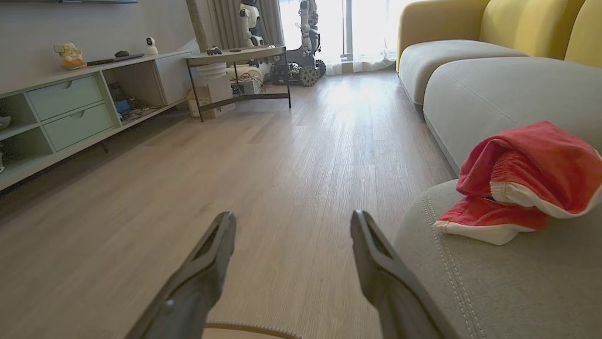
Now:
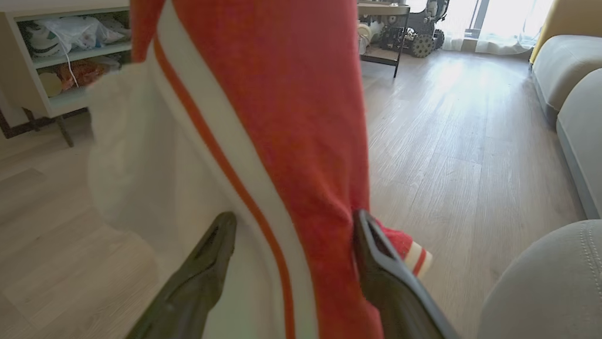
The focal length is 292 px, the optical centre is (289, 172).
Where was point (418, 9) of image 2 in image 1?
[296, 46]
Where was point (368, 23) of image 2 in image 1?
[257, 65]
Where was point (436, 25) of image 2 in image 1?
[315, 56]
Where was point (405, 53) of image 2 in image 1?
[296, 85]
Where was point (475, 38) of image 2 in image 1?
[350, 61]
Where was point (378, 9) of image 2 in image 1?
[259, 52]
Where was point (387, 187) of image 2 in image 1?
[300, 206]
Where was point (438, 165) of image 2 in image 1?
[341, 175]
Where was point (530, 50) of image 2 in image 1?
[395, 61]
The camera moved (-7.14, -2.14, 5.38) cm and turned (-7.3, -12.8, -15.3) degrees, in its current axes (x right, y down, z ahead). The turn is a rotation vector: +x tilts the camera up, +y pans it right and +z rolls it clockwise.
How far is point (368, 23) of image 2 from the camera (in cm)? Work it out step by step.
In image 1: (257, 65)
Lens distortion: small
Without the rotation = (257, 65) rotated by (7.3, 12.8, 15.3) degrees = (359, 23)
Parallax in x = 359 - 368 = -9 px, too small to triangulate
Depth by eye ≈ 311.4 cm
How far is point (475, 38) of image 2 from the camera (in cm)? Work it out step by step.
In image 1: (350, 61)
Lens distortion: small
Without the rotation = (350, 61) rotated by (7.3, 12.8, 15.3) degrees = (466, 37)
Parallax in x = 466 - 475 = -9 px, too small to triangulate
Depth by eye ≈ 307.0 cm
